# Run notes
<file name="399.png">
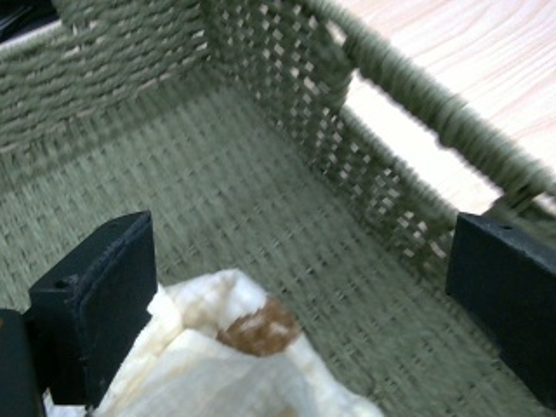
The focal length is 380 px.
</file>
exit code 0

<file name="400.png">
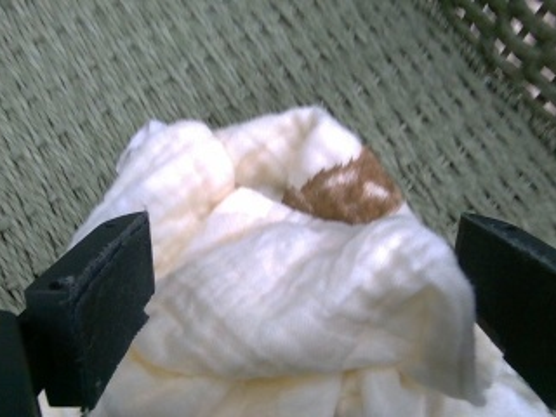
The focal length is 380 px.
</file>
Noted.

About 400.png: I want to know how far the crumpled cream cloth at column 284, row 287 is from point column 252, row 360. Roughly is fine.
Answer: Around 19 millimetres
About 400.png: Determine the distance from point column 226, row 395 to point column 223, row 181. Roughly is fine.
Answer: Around 68 millimetres
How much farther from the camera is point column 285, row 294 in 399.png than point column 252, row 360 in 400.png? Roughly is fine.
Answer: 128 millimetres
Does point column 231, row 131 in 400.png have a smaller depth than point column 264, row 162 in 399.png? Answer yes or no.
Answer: Yes
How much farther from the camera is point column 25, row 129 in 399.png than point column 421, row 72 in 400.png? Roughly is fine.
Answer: 87 millimetres
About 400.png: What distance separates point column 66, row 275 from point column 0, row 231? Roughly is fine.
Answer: Around 121 millimetres
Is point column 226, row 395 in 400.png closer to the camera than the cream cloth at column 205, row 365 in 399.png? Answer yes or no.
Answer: Yes
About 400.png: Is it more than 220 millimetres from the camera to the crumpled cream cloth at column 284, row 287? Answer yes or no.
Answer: No
